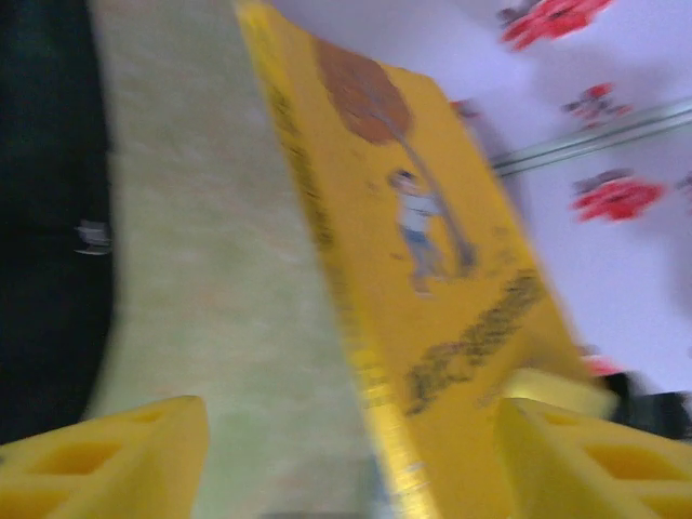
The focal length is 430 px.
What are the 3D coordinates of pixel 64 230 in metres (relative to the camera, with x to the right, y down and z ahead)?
(-0.129, -0.013, 0.193)

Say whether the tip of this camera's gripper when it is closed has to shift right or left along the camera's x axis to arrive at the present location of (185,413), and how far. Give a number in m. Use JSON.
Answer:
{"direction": "left", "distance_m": 0.033}

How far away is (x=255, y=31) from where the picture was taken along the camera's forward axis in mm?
160

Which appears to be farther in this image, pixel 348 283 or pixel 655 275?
pixel 655 275

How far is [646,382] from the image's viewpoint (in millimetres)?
588

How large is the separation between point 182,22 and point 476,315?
0.317 metres

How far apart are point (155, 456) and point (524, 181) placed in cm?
77.6

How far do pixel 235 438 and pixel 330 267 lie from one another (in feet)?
0.724

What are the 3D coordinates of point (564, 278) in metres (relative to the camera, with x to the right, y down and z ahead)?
(0.351, 0.031, 0.677)

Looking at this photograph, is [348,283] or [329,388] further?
[329,388]

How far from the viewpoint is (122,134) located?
279 mm

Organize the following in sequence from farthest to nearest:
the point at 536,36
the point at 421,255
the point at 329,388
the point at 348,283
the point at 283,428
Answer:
the point at 536,36 → the point at 329,388 → the point at 283,428 → the point at 421,255 → the point at 348,283

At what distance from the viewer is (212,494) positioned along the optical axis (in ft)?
0.947

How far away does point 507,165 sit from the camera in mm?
748

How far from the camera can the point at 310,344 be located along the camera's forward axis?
1.270ft

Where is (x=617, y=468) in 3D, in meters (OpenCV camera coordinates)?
(0.046, 0.036, 0.072)

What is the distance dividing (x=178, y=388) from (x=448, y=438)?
203 mm

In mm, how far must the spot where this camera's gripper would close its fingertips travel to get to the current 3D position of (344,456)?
341

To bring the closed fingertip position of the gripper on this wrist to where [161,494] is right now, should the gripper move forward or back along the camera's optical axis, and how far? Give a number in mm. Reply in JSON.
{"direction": "back", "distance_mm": 20}

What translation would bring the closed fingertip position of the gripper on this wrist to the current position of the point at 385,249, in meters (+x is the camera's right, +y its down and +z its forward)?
(0.014, -0.034, 0.067)

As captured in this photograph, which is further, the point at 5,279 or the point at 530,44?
the point at 530,44

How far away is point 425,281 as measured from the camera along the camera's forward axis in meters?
0.170

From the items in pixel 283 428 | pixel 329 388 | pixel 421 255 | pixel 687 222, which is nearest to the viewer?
pixel 421 255

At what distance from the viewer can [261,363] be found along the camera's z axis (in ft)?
1.114

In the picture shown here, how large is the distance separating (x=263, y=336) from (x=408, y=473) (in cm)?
23.1

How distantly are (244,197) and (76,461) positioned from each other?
11.67 inches

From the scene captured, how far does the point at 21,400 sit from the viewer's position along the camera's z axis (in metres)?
0.176
